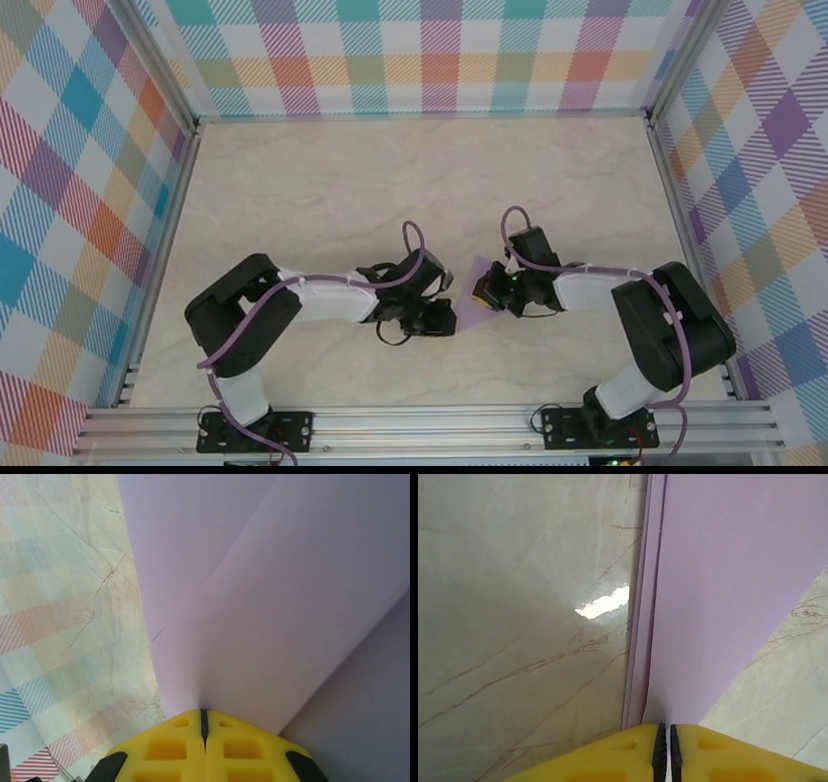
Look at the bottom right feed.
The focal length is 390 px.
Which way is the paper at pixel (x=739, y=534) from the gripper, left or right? I'm going with right.
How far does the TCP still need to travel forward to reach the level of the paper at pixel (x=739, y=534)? Roughly 2.2 cm ahead of the tips.
